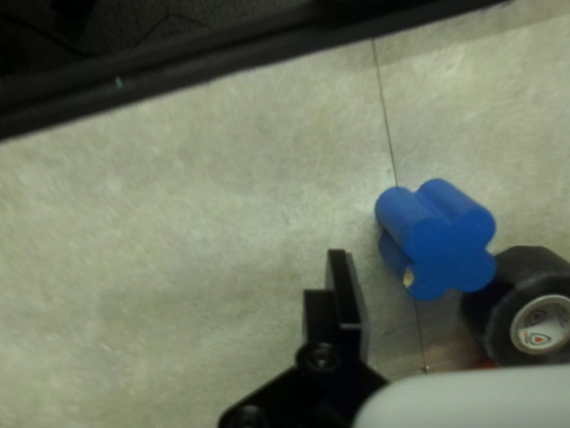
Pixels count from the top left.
The black tape roll @ (544, 309) sits 8.9 inches from the camera.
The blue lobed block @ (441, 243) is roughly 2.1 inches across.
